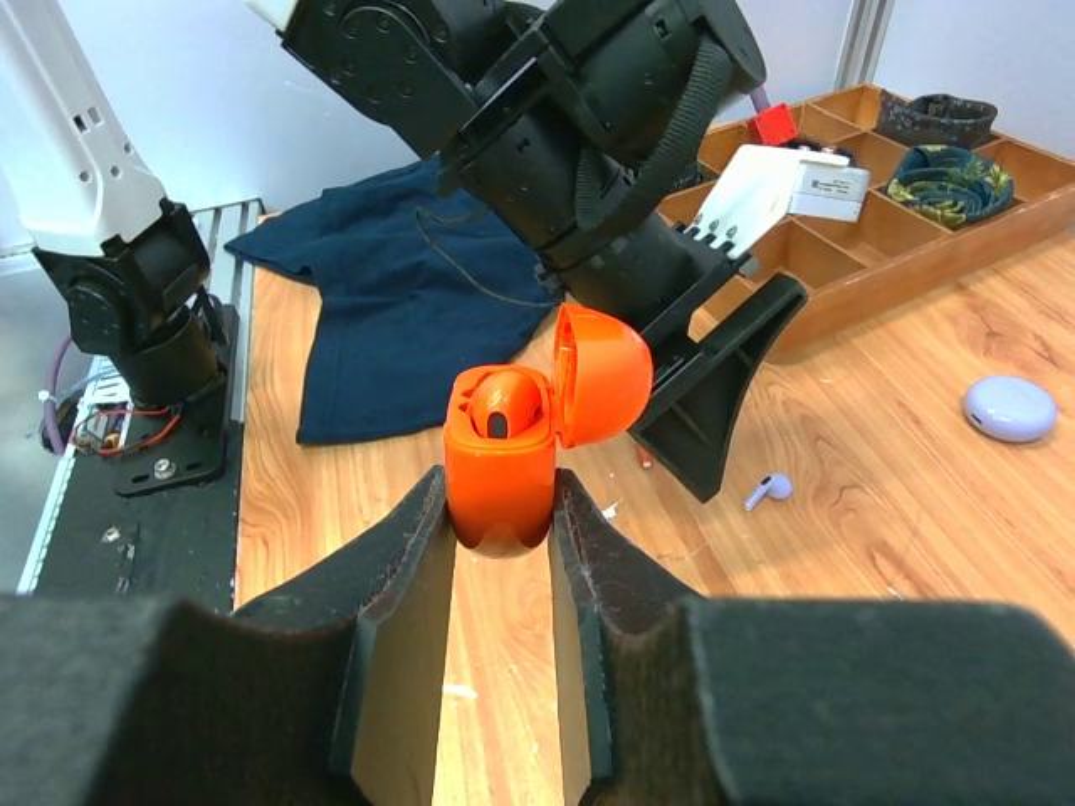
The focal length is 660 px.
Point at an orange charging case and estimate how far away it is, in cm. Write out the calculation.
Location: (501, 477)
Edges: (451, 521), (610, 317)
Size in the image = sqrt((610 - 451)^2 + (521 - 317)^2) = 259 px
Physical size: about 4.7 cm
Depth = focal length * physical size / size in the image = 660 * 4.7 / 259 = 12.0 cm
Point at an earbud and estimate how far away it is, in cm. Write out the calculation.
Location: (506, 402)
Edges: (471, 404), (541, 404)
Size in the image = 541 - 471 = 70 px
Physical size: about 1.3 cm
Depth = focal length * physical size / size in the image = 660 * 1.3 / 70 = 12.3 cm
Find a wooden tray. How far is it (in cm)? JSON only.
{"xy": [864, 267], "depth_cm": 47.7}
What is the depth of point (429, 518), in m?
0.111
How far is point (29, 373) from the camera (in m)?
0.536
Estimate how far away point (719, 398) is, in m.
0.314
